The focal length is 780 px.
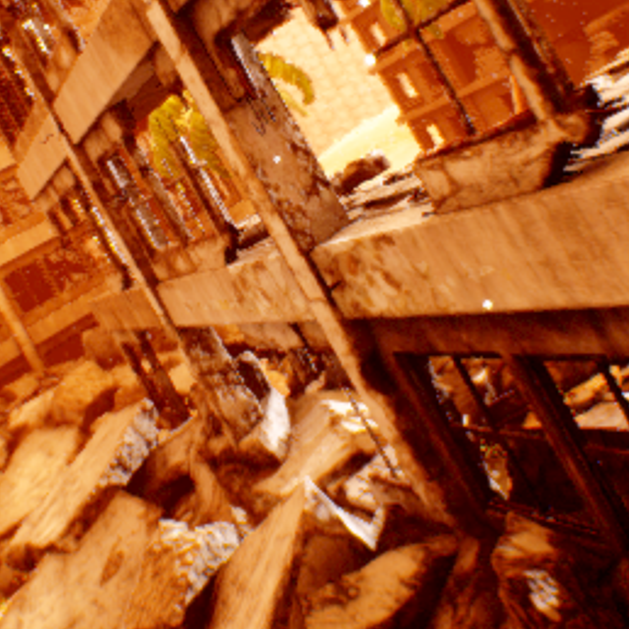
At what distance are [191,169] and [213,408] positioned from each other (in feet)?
15.0

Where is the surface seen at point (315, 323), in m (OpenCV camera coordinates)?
(-0.02, 0.03, 7.74)

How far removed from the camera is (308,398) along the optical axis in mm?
12596

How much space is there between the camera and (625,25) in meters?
35.2

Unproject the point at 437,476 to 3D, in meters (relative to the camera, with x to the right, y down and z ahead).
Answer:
(1.02, 1.32, 7.34)

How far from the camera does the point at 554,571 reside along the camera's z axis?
562cm

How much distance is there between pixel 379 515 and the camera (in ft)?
26.7

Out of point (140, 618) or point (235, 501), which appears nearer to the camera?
point (140, 618)

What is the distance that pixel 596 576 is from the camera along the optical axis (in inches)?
239

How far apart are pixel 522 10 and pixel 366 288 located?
114 inches

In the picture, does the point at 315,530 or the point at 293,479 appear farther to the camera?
the point at 293,479

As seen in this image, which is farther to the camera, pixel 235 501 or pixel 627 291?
pixel 235 501

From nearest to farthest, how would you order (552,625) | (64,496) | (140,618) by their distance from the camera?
(552,625)
(140,618)
(64,496)

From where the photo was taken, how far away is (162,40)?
21.5 feet

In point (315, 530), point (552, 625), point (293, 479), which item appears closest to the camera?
point (552, 625)

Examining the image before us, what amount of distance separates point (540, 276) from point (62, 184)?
10.2 meters

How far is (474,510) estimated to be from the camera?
735 centimetres

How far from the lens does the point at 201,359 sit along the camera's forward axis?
11.5 m

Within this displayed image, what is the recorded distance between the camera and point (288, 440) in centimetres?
1182

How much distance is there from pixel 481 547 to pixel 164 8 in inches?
205

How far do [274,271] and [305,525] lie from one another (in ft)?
7.42

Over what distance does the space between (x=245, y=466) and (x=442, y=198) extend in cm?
760

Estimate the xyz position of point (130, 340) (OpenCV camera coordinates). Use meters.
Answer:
(-3.59, 0.41, 15.14)
